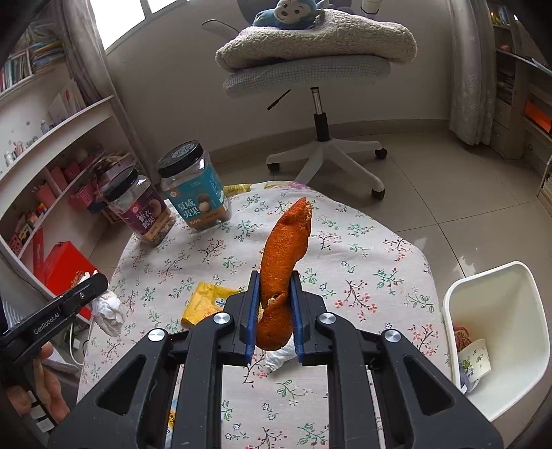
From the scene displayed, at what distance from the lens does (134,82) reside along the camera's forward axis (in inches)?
32.71

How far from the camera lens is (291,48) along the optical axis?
38.4 centimetres

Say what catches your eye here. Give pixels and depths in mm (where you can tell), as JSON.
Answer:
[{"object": "yellow wrapper", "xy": [206, 302], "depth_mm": 287}, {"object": "folded fleece blanket", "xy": [320, 37]}, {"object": "white bin", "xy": [497, 331]}, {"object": "small white tissue scrap", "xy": [279, 357], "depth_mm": 200}, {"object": "paper cup", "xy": [474, 359]}, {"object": "blue plush monkey", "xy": [286, 12]}]

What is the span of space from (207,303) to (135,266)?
240mm

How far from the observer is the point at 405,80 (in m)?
0.831

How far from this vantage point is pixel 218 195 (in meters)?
0.381

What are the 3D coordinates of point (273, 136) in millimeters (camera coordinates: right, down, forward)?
(-13, -516, 1155)

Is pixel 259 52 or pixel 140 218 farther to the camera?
pixel 259 52

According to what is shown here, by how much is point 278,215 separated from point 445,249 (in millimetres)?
539

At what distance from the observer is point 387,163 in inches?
33.84

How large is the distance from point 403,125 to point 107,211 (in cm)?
197.9

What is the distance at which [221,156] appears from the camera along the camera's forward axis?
4.099ft

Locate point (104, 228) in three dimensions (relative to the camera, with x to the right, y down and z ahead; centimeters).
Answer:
(-121.4, 2.1, 114.5)

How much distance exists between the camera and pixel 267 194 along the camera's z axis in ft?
1.422

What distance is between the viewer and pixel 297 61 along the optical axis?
16.25 inches

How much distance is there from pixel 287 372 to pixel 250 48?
26.14 inches

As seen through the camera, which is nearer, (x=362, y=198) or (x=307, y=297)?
(x=307, y=297)

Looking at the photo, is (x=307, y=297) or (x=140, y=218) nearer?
(x=307, y=297)
